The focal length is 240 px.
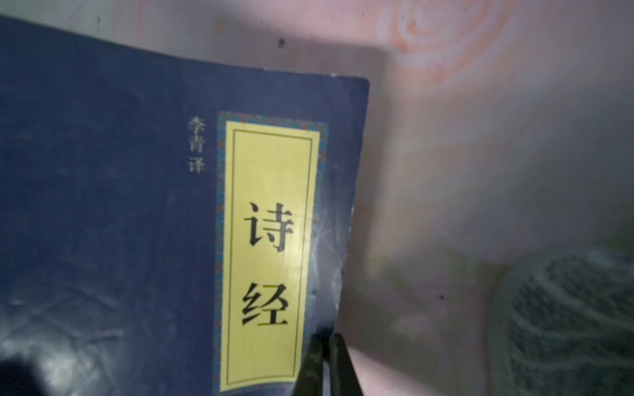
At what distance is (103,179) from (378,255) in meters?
0.090

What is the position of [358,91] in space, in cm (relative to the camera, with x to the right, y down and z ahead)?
(1.3, -3.0, 7.5)

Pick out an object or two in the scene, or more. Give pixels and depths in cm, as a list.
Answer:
- yellow title label [266, 250]: 7.8 cm

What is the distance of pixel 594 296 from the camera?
70 millimetres

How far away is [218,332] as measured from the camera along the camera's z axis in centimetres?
7.9

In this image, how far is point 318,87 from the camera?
2.88 inches

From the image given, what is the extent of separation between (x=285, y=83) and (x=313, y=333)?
0.077m

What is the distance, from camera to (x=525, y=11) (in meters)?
0.069

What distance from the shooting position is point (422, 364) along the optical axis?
9.0 centimetres

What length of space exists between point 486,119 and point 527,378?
7.8 centimetres

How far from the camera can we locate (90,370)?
0.240 feet

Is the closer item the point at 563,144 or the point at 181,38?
the point at 563,144

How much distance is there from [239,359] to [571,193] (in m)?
0.113

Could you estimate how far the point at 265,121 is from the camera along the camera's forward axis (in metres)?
0.073

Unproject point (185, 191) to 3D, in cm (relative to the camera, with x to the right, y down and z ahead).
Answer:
(-4.0, -0.2, 7.4)

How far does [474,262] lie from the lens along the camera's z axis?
0.080 m
